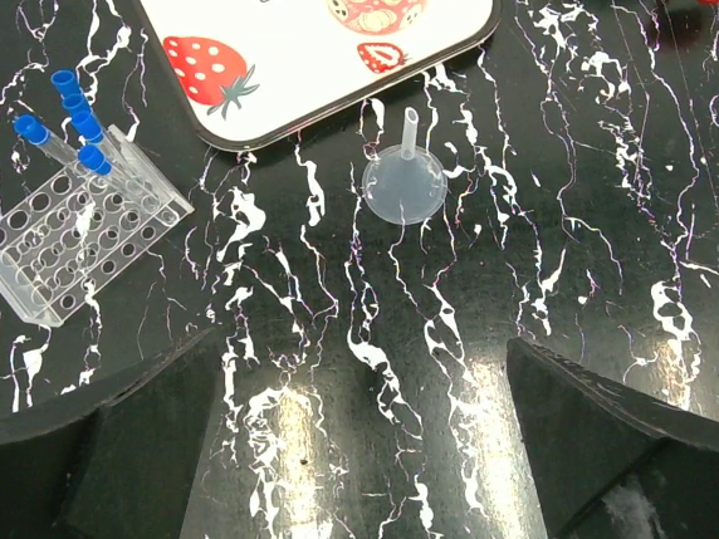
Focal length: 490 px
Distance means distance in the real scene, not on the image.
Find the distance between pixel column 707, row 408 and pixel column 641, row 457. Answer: From pixel column 707, row 408 to pixel column 641, row 457 it is 32.1 centimetres.
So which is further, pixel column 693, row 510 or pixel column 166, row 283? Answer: Between pixel column 693, row 510 and pixel column 166, row 283, the object deeper in the scene is pixel column 166, row 283.
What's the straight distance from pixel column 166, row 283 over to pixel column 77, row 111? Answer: The estimated distance from pixel column 77, row 111 to pixel column 166, row 283 is 12.8 centimetres.
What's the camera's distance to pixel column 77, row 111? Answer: The camera is separated from pixel column 77, row 111 by 29.8 centimetres.
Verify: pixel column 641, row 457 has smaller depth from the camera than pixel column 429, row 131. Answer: Yep.
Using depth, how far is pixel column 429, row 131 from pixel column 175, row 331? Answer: The estimated distance from pixel column 175, row 331 to pixel column 429, row 131 is 24.3 centimetres.
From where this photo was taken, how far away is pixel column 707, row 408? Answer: The depth of pixel column 707, row 408 is 32.5 centimetres.
